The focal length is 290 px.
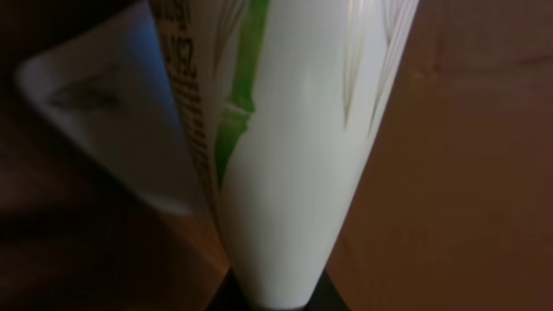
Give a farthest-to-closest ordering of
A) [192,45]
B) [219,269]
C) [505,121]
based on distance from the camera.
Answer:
[505,121], [219,269], [192,45]

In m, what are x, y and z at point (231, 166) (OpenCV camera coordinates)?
(-0.009, 0.002, 0.062)

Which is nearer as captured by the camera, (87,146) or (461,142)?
(87,146)

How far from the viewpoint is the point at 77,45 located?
116 millimetres

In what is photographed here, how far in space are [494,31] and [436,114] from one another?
70 mm

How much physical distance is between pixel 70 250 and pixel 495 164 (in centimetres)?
30.5

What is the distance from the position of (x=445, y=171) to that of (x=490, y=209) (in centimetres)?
6.7

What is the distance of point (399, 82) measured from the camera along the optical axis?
232 millimetres

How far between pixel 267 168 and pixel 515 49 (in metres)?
0.213

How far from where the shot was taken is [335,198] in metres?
0.067

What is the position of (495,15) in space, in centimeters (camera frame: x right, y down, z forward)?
(13.5, -8.6, 17.8)

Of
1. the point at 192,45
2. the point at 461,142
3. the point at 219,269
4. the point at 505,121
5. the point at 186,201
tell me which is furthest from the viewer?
the point at 461,142

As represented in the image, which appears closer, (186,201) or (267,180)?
(267,180)

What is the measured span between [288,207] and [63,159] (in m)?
0.105

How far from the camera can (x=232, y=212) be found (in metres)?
0.065

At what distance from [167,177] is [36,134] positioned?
5.6 cm

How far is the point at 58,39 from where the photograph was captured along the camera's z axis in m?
0.115

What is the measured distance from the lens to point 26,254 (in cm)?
10.8

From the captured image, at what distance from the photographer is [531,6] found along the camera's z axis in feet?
0.555

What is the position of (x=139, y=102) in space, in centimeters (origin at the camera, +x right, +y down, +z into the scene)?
(-6.0, -2.3, 12.8)

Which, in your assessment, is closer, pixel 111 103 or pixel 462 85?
pixel 111 103

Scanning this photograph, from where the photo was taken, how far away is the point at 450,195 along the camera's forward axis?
287mm

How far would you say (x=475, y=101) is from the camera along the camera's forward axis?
0.220 meters
